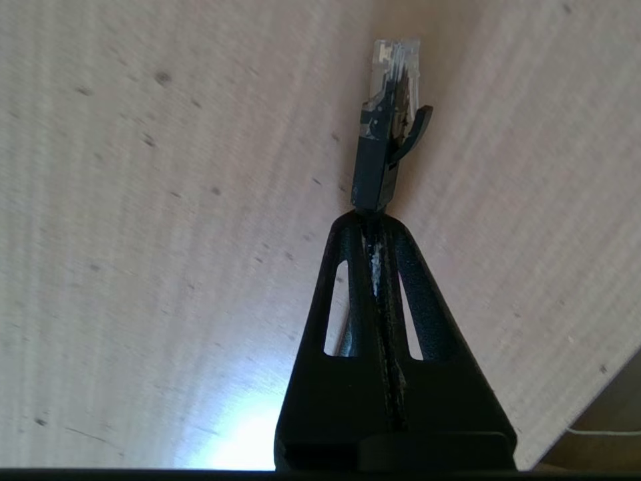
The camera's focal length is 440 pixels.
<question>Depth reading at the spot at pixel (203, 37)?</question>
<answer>10 centimetres</answer>
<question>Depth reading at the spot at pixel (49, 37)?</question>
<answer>10 centimetres</answer>
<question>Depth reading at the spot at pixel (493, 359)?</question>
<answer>15 centimetres</answer>
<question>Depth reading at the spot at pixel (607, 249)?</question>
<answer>13 centimetres</answer>
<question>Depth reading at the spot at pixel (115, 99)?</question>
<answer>11 centimetres</answer>
